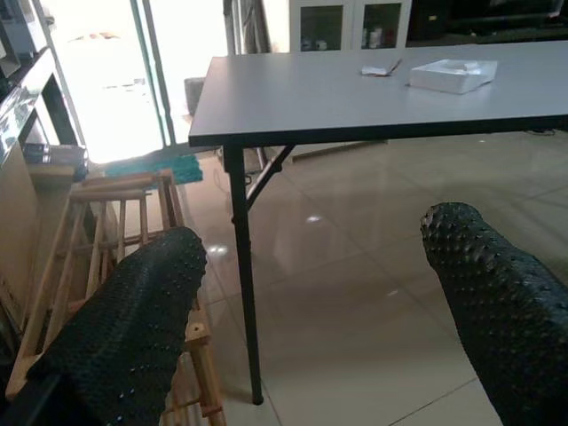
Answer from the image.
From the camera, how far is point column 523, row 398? About 6.3 cm.
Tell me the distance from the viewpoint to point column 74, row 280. About 64.4 cm.
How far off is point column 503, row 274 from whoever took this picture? About 7.1 cm.
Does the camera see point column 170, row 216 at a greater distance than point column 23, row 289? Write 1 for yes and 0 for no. 1
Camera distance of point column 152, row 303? About 6.9 cm.
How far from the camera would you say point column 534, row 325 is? About 6.2 cm.
